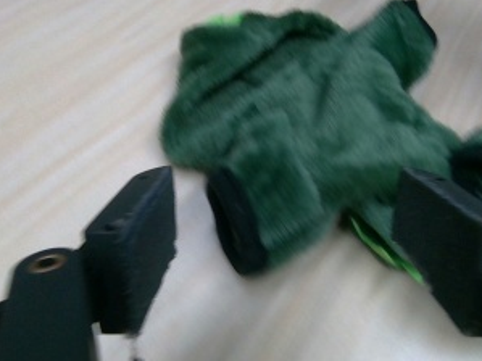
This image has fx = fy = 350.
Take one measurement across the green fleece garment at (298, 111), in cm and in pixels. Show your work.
Actual size ≈ 15.3 cm
Opposite edges: (194, 168), (434, 38)
Apparent size = √((434 − 194)² + (168 − 38)²) = 273 px
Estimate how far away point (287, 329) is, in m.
0.159
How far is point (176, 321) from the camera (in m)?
0.159
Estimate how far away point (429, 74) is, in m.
0.253
